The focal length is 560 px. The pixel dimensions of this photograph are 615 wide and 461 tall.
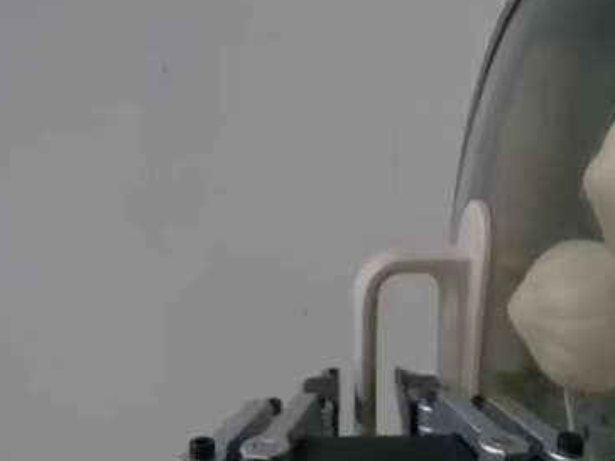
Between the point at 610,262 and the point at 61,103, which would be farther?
the point at 61,103

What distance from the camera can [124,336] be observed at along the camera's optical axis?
554 millimetres

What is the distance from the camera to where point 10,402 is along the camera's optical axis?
22.39 inches

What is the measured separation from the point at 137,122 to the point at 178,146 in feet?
0.141

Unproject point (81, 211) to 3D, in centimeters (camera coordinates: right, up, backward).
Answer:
(-21.5, 1.7, -54.3)

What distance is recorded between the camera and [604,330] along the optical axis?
24.4 cm

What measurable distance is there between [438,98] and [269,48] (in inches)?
6.35

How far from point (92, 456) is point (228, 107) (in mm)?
380

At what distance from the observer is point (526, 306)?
27.0 centimetres

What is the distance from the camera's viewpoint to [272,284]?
54.0cm

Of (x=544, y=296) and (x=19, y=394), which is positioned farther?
(x=19, y=394)

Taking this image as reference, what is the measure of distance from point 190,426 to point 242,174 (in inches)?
10.21

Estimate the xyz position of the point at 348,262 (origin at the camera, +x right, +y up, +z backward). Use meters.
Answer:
(0.040, -0.031, -0.533)

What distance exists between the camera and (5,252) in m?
0.552

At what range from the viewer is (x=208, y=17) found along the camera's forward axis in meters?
0.514

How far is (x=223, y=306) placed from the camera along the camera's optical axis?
1.788ft

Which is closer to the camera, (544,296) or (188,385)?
(544,296)
